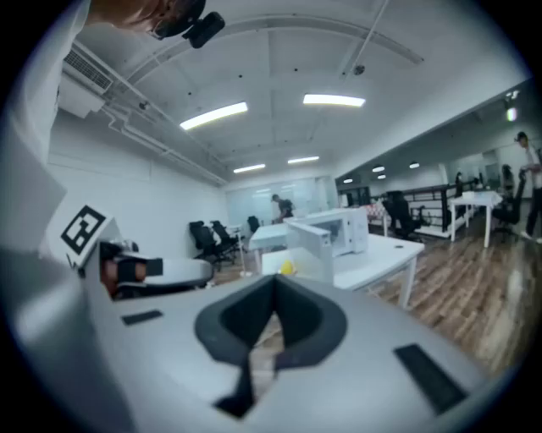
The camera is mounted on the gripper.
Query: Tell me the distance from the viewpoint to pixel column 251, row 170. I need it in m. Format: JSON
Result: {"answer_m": 5.71}
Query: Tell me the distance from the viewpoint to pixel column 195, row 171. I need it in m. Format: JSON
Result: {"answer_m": 3.67}
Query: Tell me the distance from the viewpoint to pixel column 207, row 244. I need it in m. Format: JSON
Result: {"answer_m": 2.69}
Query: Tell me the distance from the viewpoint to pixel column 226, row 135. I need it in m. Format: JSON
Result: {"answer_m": 3.71}
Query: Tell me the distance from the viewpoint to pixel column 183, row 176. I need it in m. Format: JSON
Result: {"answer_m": 3.26}
